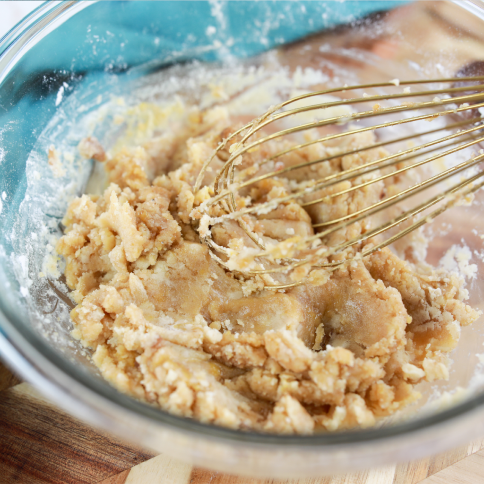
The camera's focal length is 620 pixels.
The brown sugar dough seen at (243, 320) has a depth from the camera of 20.5 centimeters.
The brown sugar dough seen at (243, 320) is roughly 13.5 centimeters across.
